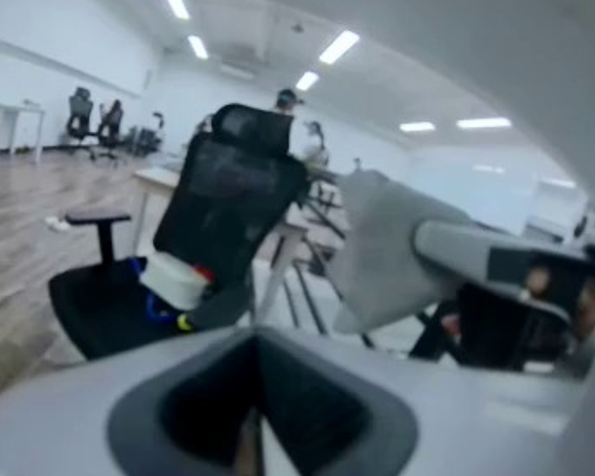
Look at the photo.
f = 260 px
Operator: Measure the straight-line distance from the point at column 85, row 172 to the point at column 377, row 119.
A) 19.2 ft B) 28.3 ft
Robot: A)
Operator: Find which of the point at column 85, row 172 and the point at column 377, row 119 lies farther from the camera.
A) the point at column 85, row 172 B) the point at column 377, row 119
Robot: B)
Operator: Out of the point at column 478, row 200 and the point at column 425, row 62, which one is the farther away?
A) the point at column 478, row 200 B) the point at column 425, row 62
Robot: A)
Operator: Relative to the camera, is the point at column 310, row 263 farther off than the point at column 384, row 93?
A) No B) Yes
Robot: A)
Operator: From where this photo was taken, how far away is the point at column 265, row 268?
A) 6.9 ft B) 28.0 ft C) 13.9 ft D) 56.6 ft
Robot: A)
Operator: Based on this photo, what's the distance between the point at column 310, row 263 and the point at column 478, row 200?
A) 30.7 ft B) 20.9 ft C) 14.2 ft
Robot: C)
